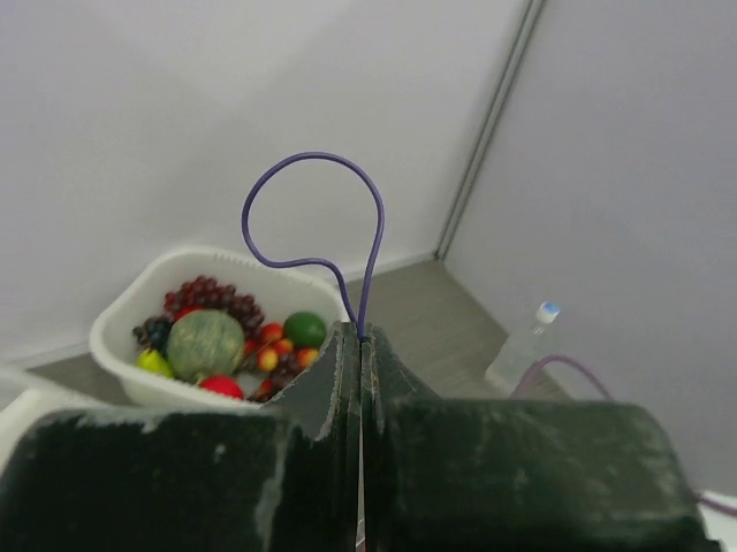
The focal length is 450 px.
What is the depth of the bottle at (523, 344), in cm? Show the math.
True size: about 6.6 cm
Edge pixels: (512, 332), (537, 359)
Apparent size = sqrt((537 - 512)^2 + (359 - 332)^2) = 37 px
Depth = focal length * true size / apparent size = 450 * 6.6 / 37 = 80.3 cm
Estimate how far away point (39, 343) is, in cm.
74.8
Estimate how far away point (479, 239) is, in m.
1.08
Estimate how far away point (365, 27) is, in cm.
69.8
